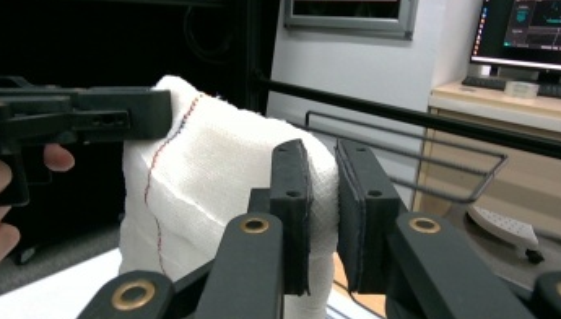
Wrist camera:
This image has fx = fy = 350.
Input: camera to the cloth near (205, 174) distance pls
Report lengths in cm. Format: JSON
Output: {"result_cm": 15.9}
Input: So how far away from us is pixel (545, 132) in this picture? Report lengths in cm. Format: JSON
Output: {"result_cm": 109.9}
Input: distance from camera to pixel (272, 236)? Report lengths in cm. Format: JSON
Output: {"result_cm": 6.6}
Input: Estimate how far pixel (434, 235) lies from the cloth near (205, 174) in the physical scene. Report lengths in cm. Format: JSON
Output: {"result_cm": 11.2}
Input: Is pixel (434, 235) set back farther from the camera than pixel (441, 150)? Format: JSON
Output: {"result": false}
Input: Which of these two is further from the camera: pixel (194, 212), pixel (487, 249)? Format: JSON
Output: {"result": "pixel (487, 249)"}
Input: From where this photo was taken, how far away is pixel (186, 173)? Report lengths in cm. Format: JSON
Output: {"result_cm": 16.3}
